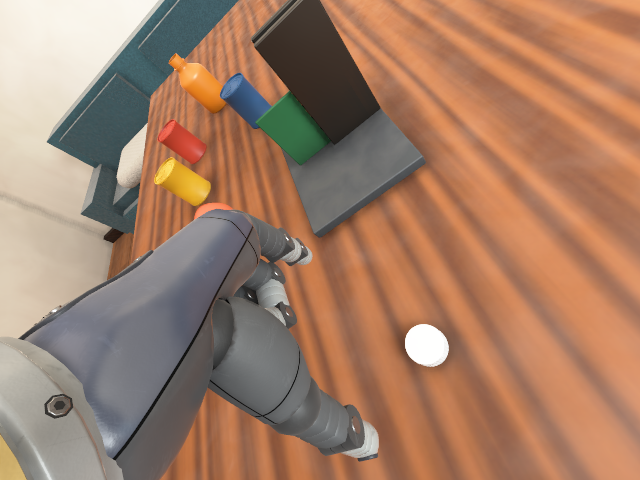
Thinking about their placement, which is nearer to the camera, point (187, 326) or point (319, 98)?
point (187, 326)

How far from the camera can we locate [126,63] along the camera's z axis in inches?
67.60

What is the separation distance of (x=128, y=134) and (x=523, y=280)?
2.29 metres

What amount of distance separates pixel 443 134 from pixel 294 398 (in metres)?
0.35

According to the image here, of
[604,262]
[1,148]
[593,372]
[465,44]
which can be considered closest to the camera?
[593,372]

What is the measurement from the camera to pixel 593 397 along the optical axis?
8.23 inches

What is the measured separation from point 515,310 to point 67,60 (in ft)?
8.62

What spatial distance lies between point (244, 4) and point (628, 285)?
4.104 feet

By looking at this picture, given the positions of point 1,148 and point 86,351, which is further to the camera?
point 1,148

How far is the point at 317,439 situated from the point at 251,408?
38 mm

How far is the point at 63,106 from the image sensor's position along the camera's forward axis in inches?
81.15

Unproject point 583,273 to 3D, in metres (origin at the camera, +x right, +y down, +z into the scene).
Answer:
(0.203, 0.026, 0.240)

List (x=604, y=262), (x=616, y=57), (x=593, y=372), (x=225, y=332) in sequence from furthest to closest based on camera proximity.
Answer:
(x=616, y=57), (x=604, y=262), (x=593, y=372), (x=225, y=332)

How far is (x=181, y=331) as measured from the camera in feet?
0.25

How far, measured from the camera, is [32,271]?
7.342ft

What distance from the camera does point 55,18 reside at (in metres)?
1.74

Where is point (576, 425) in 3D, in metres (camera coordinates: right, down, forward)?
(0.172, 0.124, 0.208)

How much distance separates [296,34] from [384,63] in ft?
0.69

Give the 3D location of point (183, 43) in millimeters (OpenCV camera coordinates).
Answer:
(-743, -1070, 1692)

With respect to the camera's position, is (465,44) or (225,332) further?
(465,44)

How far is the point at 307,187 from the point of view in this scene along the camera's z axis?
44.2 cm

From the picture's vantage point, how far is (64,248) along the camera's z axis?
2.53 m

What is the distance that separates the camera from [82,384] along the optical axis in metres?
0.06
